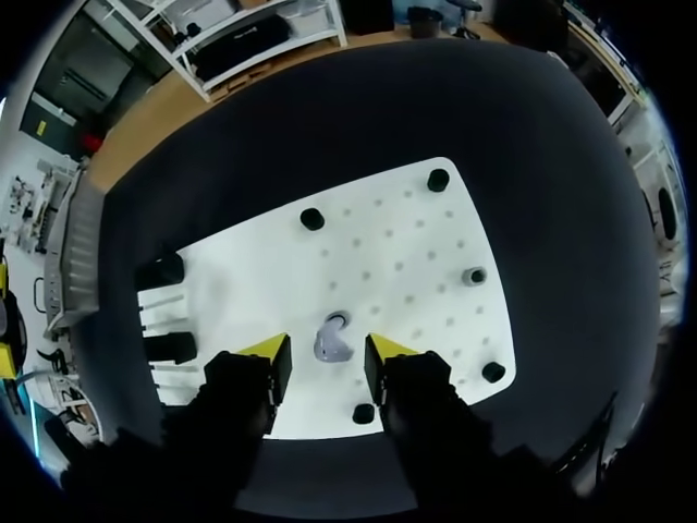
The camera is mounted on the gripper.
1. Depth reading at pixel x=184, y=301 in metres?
Roughly 0.154 m from the viewpoint.
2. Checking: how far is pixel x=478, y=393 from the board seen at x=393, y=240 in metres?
Around 0.112 m, point to point.
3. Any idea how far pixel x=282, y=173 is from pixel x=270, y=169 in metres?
My estimate is 0.012 m.
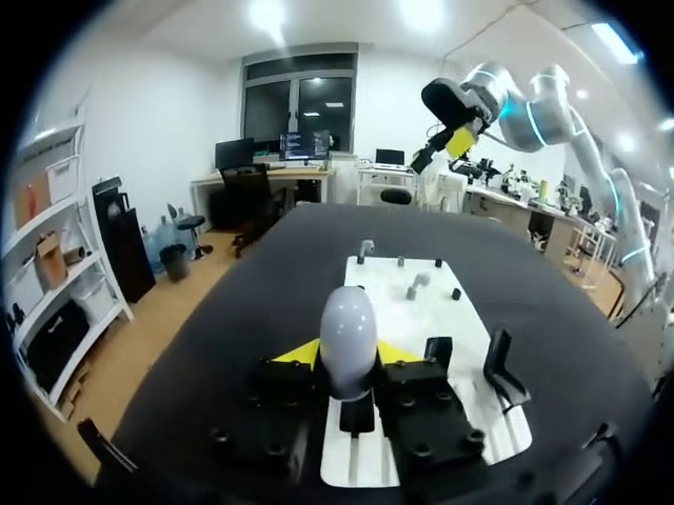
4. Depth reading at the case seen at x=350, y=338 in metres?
Roughly 0.078 m from the viewpoint.
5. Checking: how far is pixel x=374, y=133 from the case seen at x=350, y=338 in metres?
Around 2.846 m, point to point.
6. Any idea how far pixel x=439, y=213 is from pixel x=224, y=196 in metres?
My estimate is 2.758 m.
